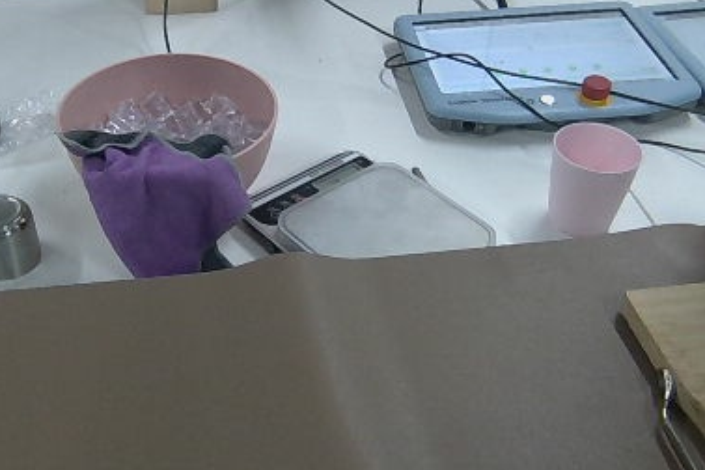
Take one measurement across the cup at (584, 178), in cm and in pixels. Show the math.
True size ≈ 6.7 cm
Edge pixels: (550, 176), (632, 183)
Size in pixels = sqrt((632 - 550)^2 + (183 - 176)^2) = 82 px
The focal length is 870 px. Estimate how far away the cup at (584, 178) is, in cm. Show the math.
Depth = focal length * true size / size in pixels = 870 * 6.7 / 82 = 71.1 cm
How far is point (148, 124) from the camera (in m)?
0.82
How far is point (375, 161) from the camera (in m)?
0.88
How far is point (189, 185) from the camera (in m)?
0.69
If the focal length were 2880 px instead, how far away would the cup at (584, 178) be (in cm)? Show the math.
Depth = focal length * true size / size in pixels = 2880 * 6.7 / 82 = 235.3 cm
